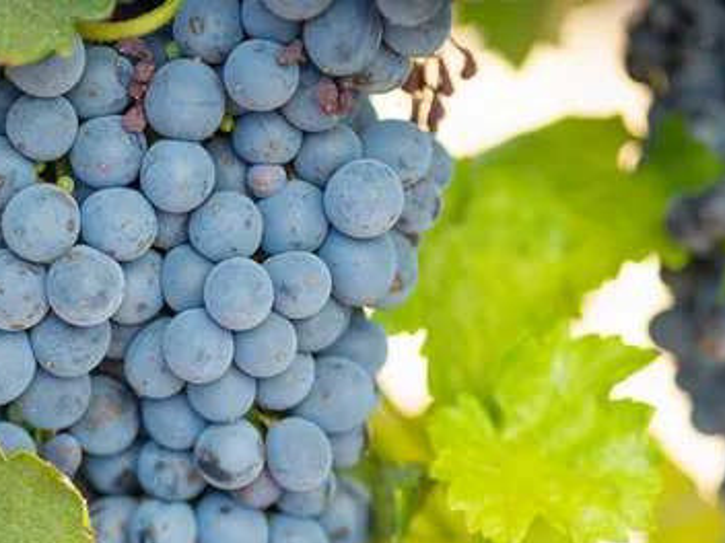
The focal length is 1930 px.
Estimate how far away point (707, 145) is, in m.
0.389
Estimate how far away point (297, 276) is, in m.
0.310
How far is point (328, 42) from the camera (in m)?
0.302
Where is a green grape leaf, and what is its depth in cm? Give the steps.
Pixel: (538, 239)
Endpoints: (427, 338), (674, 124)
Apparent size = sqrt((674 - 427)**2 + (338 - 124)**2) = 327 px
True size ~ 6.7 cm
Depth = focal length * true size / apparent size = 1930 * 6.7 / 327 = 39.5 cm
